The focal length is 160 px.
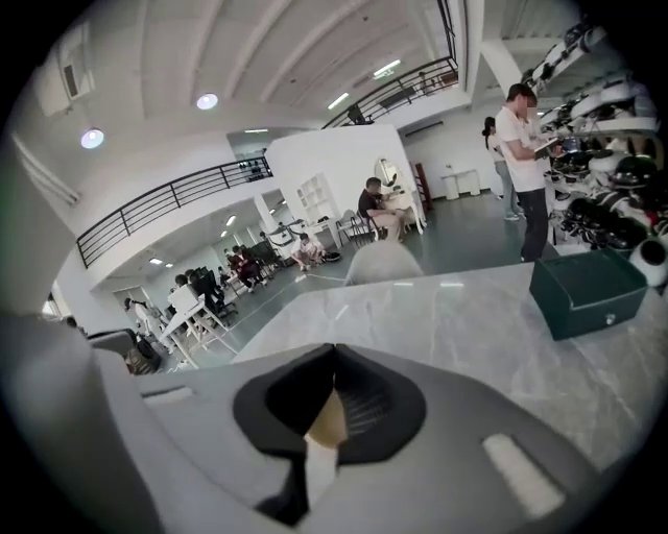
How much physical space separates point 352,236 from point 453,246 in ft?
8.72

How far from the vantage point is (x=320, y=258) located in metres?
3.58

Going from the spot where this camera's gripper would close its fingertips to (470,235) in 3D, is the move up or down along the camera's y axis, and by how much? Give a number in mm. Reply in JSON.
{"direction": "up", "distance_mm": 556}

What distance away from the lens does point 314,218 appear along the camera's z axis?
4.60m

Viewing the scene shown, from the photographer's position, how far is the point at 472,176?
3.48 metres

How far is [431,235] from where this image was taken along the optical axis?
8.411 feet

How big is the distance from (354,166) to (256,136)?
495.7 cm

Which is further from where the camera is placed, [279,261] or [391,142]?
[279,261]

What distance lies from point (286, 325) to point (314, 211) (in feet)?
14.34

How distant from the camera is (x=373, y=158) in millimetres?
2923

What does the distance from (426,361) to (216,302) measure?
10.448ft

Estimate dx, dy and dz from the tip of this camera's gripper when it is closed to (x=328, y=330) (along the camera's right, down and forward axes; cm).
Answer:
(-1.4, 12.3, 31.5)

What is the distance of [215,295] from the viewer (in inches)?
97.50

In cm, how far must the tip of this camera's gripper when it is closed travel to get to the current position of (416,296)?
37.0

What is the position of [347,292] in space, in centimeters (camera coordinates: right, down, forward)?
(4.0, 9.3, 56.4)

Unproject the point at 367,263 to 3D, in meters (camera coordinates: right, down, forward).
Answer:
(0.152, -0.017, 0.741)

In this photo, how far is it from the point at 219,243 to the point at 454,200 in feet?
31.32

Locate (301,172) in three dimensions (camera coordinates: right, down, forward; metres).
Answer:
(-1.005, -2.731, 4.100)

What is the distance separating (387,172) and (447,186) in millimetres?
2670

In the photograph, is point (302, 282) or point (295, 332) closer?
point (295, 332)

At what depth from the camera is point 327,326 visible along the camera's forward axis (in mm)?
435

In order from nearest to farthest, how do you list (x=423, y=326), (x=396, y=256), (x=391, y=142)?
1. (x=423, y=326)
2. (x=396, y=256)
3. (x=391, y=142)

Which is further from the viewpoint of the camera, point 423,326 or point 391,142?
point 391,142

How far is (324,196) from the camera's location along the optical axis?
3.98 m

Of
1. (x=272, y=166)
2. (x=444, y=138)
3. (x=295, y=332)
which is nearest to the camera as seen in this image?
(x=295, y=332)

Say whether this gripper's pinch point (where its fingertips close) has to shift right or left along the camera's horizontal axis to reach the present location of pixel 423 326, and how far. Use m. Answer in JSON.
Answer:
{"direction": "right", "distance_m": 0.197}

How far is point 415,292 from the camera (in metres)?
0.41
